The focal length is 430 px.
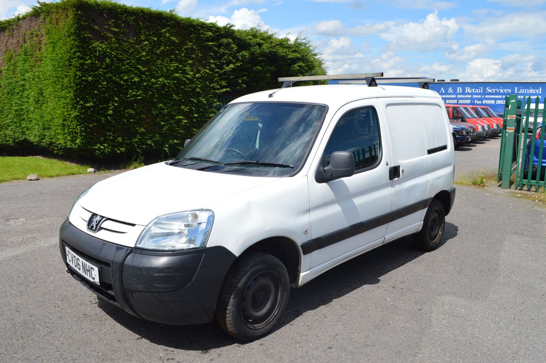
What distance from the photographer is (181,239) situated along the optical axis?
9.70 feet

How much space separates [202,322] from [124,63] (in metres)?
9.92

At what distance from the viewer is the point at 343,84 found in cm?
550

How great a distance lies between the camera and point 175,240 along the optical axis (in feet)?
9.68

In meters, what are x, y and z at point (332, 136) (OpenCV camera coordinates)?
(0.53, -0.40, 3.90)

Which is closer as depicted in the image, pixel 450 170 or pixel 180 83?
pixel 450 170

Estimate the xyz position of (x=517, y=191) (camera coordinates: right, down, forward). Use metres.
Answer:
(5.40, 0.22, 9.58)

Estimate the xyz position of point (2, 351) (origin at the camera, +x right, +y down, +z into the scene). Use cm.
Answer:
(-198, 125, 319)

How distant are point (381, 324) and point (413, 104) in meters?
2.62

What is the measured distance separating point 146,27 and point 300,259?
10.4 metres

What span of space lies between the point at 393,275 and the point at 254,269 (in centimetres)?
220

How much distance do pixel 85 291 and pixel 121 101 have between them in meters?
8.20

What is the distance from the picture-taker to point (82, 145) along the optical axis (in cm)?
1098

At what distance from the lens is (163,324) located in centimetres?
366

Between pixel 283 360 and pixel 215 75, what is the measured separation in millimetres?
11735

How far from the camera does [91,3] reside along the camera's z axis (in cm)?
1094

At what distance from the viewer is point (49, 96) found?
1168 centimetres

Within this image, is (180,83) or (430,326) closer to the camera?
(430,326)

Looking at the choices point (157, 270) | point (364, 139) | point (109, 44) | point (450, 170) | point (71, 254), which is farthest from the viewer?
point (109, 44)

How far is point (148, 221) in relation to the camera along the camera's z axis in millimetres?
3007

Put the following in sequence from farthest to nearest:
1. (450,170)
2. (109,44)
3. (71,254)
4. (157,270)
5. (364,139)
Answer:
(109,44) > (450,170) > (364,139) > (71,254) > (157,270)

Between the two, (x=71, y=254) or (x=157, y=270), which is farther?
(x=71, y=254)

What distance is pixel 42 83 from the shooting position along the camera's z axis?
1206 centimetres
